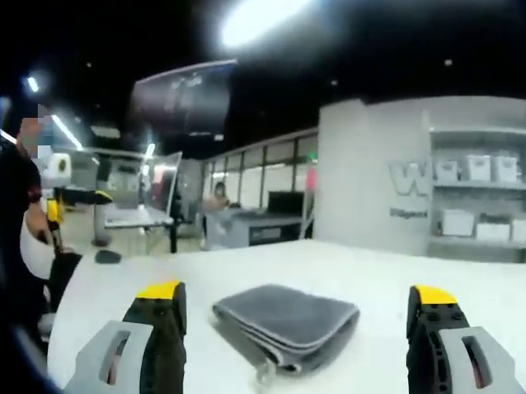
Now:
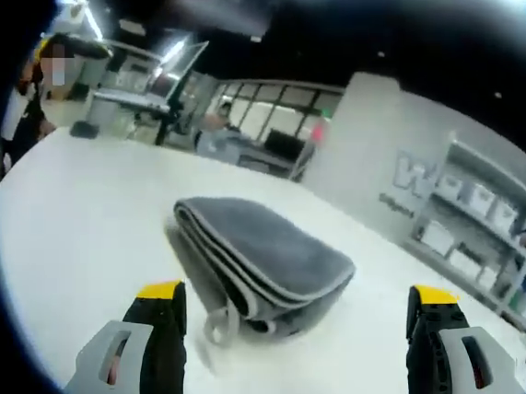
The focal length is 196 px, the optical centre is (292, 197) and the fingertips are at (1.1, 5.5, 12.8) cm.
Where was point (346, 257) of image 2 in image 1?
[345, 303]
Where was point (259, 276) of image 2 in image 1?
[279, 339]
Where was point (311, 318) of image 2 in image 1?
[330, 354]
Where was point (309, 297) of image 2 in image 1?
[319, 342]
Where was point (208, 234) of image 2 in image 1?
[240, 321]
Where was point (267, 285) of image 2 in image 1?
[286, 344]
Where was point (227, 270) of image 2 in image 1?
[259, 341]
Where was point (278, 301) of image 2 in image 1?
[297, 351]
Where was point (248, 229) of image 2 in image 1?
[266, 309]
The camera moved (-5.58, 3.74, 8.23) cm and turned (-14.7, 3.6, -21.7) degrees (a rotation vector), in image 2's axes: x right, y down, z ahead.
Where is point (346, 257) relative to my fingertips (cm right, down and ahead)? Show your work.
In image 1: (345, 303)
Lens distortion: large, but it mostly cancels out here
Corrected for the turn = (345, 303) rotated by (14.7, -3.6, 21.7) degrees = (298, 253)
Shift in x = 298 - 346 = -48 px
Pixels from centre = 298 - 292 = 6 px
Depth = (focal length * move right - pixels from centre * move ahead) / shift = (196 * (-5.58) - 6 * 8.23) / (-48) = (-1093.68 - 49.38) / (-48) = -1143.06 / (-48) = 23.8 cm
Right of the camera: about 7.0 cm
Down from the camera: about 7.7 cm
Offset = (right, down, depth) - fingertips = (7.0, 7.7, 23.8) - (1.1, 5.5, 12.8) = (5.9, 2.2, 11.0) cm
Between the fingers? no
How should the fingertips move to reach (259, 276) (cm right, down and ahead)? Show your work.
In image 1: (279, 339)
Lens distortion: too large to triangulate
Depth: about 13.6 cm
Right of the camera: about -2.5 cm
Down from the camera: about 5.9 cm
Offset = (right, down, depth) - fingertips = (-2.5, 5.9, 13.6) - (1.1, 5.5, 12.8) = (-3.6, 0.4, 0.8) cm
Between the fingers? maybe
